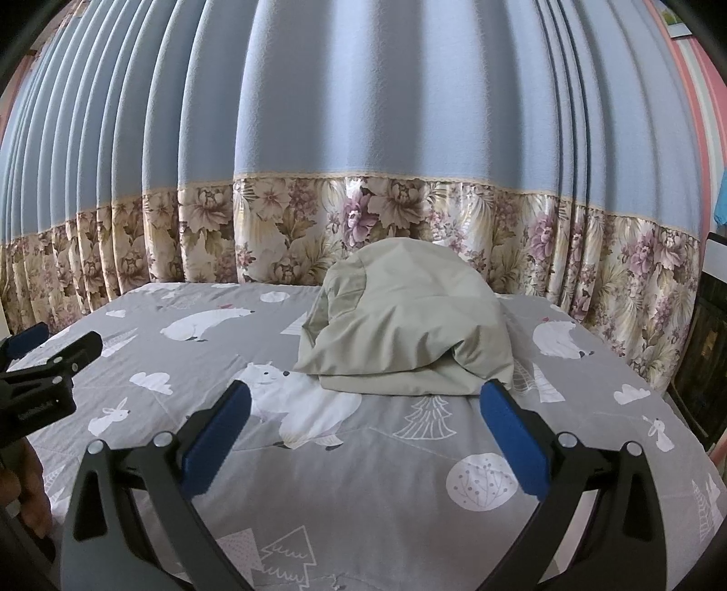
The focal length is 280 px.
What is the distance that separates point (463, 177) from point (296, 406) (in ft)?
1.83

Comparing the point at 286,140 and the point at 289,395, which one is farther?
the point at 286,140

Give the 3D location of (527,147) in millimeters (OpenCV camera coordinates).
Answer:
(410, -377, 536)

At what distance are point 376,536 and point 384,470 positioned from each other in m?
0.06

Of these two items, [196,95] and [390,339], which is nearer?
[390,339]

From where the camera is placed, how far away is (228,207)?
66.2 cm

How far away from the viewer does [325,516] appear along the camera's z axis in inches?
5.56

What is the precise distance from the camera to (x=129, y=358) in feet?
0.93

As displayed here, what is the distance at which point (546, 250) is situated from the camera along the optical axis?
1.781 ft

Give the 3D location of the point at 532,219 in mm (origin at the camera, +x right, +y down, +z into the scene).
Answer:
(403, -189, 558)

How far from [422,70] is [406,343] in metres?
0.65

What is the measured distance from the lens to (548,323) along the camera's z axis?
419mm

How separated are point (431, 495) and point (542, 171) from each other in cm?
66.9

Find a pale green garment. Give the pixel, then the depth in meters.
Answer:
[409,323], 0.253 meters

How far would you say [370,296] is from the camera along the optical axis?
0.37 m

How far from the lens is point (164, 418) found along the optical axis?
0.669ft

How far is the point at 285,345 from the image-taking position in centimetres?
35.7

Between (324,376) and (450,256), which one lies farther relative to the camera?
(450,256)
